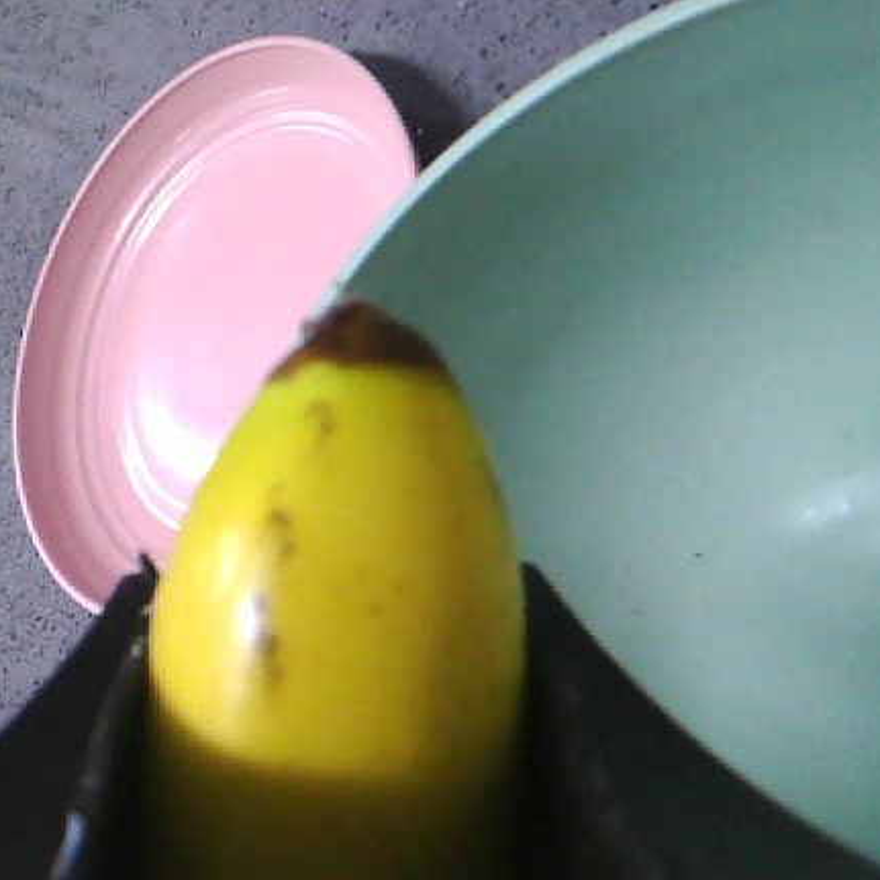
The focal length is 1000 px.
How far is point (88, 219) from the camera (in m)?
0.394
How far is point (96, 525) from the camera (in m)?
0.359
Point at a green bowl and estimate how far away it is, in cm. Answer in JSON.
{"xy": [670, 266], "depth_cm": 18.5}
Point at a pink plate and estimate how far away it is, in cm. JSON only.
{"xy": [231, 201], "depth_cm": 36.3}
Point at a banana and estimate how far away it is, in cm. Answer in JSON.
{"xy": [335, 664], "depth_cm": 8.1}
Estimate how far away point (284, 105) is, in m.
0.344
